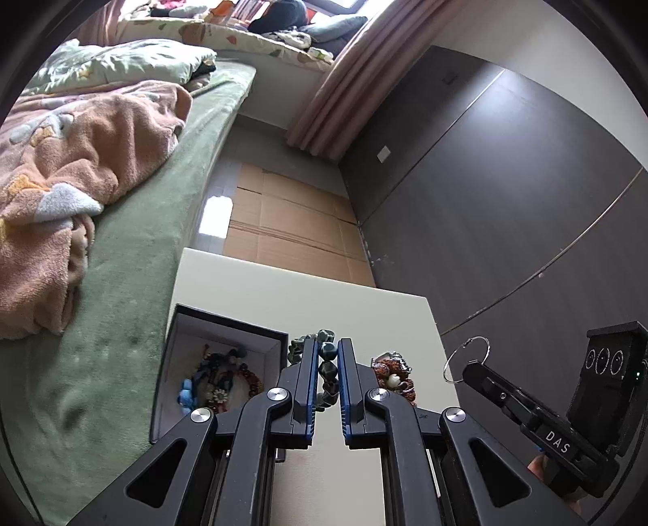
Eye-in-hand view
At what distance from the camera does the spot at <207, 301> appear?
roughly 25.2cm
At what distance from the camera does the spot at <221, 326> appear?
roughly 20.1cm
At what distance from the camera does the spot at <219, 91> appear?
roughly 59.2cm
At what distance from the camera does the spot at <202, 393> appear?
roughly 18.0cm
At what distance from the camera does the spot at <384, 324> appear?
roughly 37.9cm
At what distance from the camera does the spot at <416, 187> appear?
roughly 101.7cm
